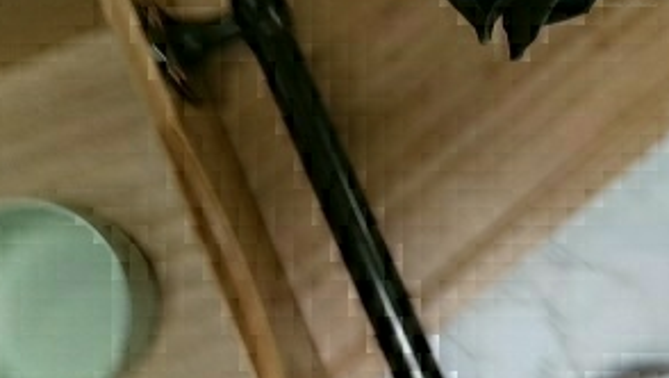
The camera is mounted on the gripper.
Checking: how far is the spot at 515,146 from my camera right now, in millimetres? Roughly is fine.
~392 millimetres
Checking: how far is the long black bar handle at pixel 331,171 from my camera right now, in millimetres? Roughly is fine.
~328 millimetres
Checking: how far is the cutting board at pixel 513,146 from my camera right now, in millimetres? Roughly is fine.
~392 millimetres
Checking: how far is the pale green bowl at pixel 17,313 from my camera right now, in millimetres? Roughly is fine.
~395 millimetres
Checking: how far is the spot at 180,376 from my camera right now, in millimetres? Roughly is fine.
~384 millimetres
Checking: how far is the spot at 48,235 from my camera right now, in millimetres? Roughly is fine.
~394 millimetres
